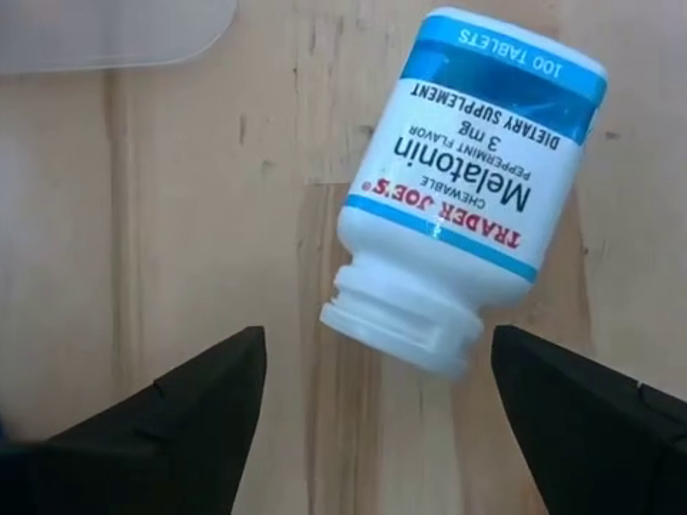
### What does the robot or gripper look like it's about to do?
Pick up the bottle

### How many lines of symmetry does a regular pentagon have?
A regular pentagon has five lines of symmetry.

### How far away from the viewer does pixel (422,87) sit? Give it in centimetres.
10.7 centimetres

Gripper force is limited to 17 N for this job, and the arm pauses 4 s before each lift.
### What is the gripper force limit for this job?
17 N

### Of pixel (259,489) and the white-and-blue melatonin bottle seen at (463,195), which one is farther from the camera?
pixel (259,489)

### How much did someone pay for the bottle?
I can't tell the price from the photo

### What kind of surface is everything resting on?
It is a light-coloured wooden surface with visible grain.

